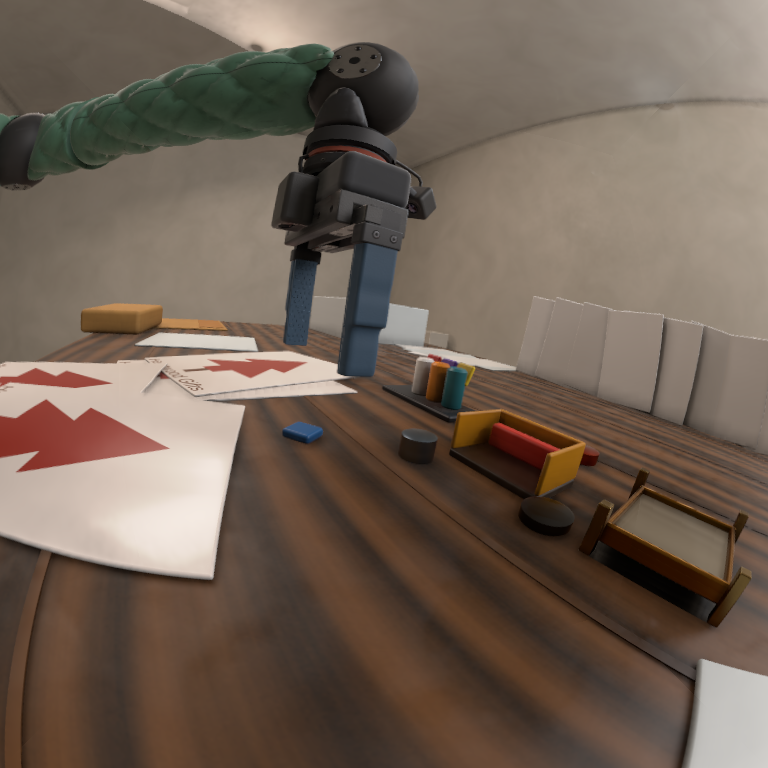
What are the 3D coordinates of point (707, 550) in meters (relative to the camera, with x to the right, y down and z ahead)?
(0.186, 0.096, 0.113)

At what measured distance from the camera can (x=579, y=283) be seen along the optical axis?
161.6 centimetres

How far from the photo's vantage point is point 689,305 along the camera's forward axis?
1093mm

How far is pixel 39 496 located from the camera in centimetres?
10.2

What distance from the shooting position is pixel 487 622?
10.5cm

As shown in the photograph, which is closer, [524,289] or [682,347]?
[682,347]

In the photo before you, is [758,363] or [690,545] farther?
[758,363]

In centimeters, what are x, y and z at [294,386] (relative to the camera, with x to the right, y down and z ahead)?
(-11.1, 0.3, 41.0)

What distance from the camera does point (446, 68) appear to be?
1.309 meters

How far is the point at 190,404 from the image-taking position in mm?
274

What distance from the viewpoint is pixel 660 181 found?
1.101 metres

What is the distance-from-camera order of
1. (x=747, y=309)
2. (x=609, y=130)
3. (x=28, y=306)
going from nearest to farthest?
(x=747, y=309)
(x=609, y=130)
(x=28, y=306)

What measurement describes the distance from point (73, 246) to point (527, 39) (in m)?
3.187

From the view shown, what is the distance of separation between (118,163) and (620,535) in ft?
10.404

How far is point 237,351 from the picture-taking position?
24.41 inches

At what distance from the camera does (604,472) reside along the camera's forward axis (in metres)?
0.264

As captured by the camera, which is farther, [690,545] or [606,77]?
[606,77]

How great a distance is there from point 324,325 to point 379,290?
1.120 meters

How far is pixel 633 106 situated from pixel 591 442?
2.175m

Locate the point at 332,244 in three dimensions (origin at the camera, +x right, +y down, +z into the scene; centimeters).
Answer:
(-4.0, -10.8, 24.4)

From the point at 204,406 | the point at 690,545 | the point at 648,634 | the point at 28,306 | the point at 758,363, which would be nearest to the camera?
the point at 648,634

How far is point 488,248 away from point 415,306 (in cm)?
89.3

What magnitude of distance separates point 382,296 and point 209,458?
14.7cm
